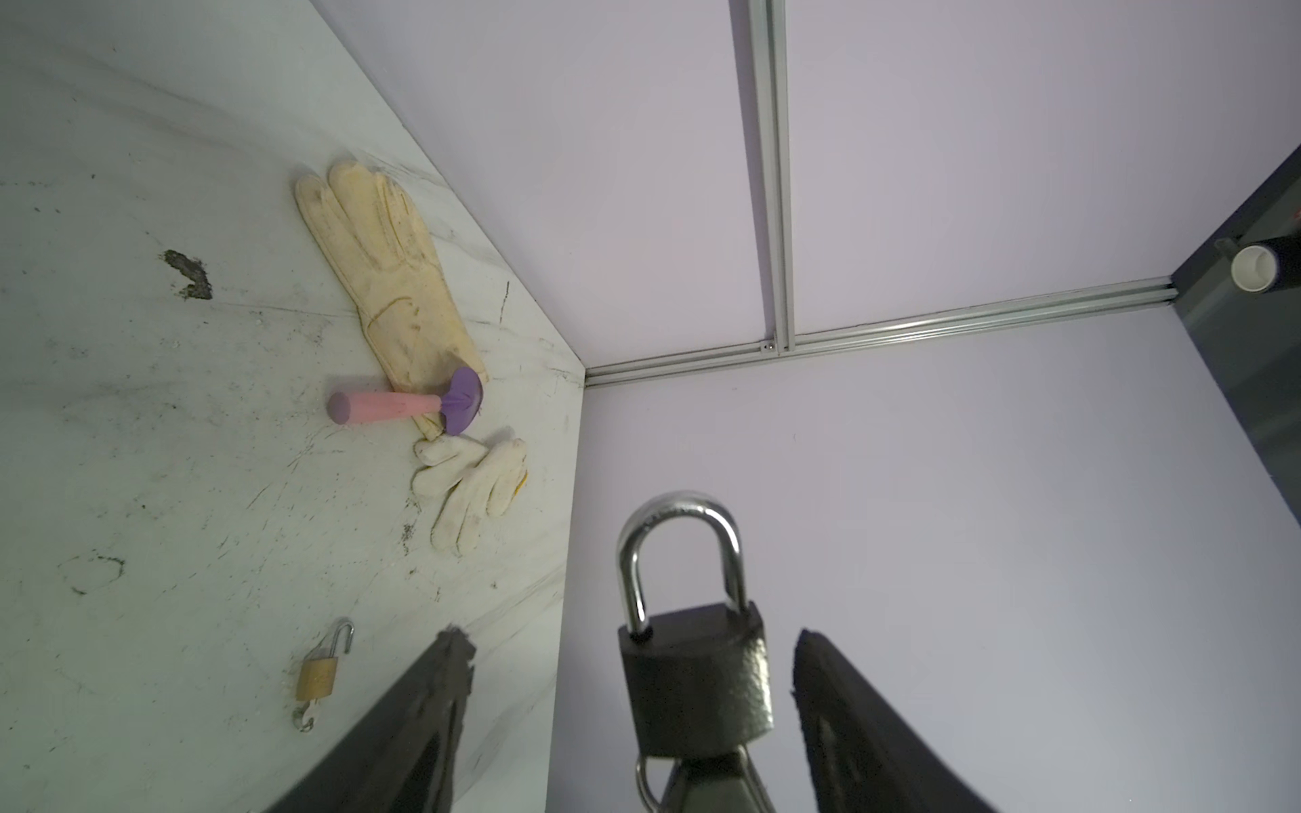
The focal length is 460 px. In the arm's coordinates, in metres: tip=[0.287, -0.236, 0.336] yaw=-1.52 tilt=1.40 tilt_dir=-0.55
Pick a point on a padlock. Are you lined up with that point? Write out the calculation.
Padlock: pixel (694, 683)
Where the gripper would land if it went straight down: (635, 665)
Error right in the picture: about 0.011 m
Error up in the picture: about -0.004 m
Picture right, in the arm's axes = (cos(yaw), sin(yaw)) = (cos(-1.52), sin(-1.52)) = (0.051, -0.999)
Picture up, in the arm's axes = (-sin(yaw), cos(yaw)) = (0.999, 0.051)
Move = error right * picture right + error up * picture up = 0.011 * (0.051, -0.999) + (-0.004) * (0.999, 0.051) = (-0.003, -0.011) m
Target = tip + move = (0.287, -0.236) + (-0.003, -0.011) = (0.284, -0.247) m
Length of the move = sqrt((-0.003)^2 + (-0.011)^2) = 0.011 m
Lined up (within 0.02 m)? 0.011 < 0.02, so yes
